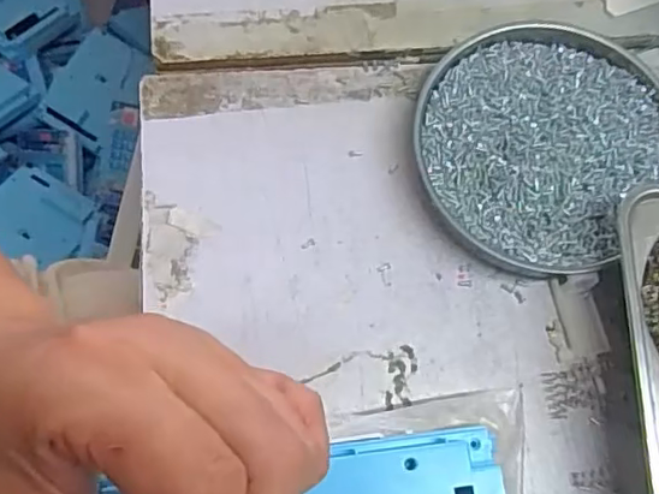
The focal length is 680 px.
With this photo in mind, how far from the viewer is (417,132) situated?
352 mm

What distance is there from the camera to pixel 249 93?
37.5 centimetres

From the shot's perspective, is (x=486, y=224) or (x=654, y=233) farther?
(x=486, y=224)

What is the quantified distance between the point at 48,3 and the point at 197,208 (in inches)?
33.97

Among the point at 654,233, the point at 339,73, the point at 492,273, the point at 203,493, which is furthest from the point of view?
the point at 339,73

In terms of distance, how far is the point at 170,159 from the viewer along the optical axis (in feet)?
1.181

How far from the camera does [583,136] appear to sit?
14.06 inches

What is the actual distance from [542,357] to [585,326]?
27 millimetres

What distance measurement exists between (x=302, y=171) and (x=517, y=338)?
14.0 cm

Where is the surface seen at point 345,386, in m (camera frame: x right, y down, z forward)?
(0.008, 0.067, 0.324)

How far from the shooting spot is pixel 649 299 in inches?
12.04

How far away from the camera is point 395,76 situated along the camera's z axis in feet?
1.248

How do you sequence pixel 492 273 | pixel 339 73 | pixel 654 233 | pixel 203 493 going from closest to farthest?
pixel 203 493 → pixel 654 233 → pixel 492 273 → pixel 339 73

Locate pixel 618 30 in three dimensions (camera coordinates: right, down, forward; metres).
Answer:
(0.164, -0.122, 0.387)

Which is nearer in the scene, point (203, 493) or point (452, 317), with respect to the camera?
point (203, 493)

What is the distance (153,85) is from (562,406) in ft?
0.882

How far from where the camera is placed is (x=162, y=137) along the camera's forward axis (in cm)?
36.5

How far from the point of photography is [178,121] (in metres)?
0.368

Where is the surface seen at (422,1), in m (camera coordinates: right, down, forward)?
(0.052, -0.137, 0.387)

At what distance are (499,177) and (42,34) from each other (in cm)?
92.5

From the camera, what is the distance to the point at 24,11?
104.4 centimetres

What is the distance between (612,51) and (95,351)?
321mm

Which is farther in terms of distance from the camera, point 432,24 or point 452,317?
point 432,24
